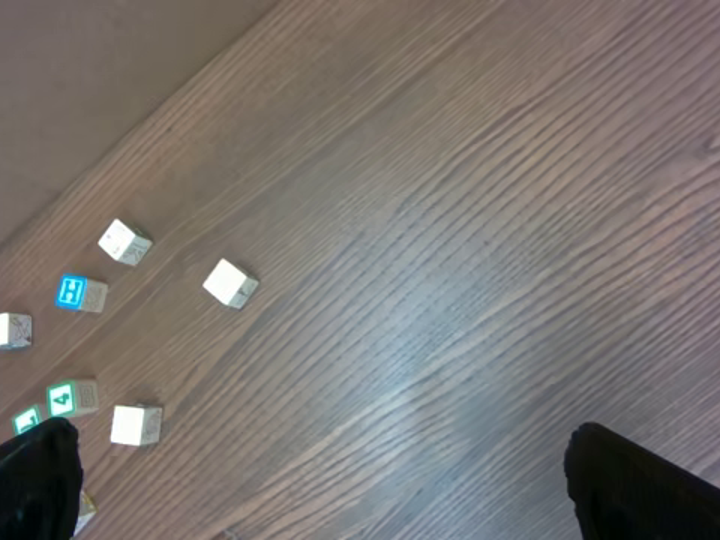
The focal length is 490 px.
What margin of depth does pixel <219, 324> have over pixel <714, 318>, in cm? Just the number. 8.4
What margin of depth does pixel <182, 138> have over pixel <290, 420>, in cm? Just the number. 8.0
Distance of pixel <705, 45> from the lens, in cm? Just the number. 39.5
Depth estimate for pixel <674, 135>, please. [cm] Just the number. 38.7
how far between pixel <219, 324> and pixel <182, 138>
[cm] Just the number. 19.9
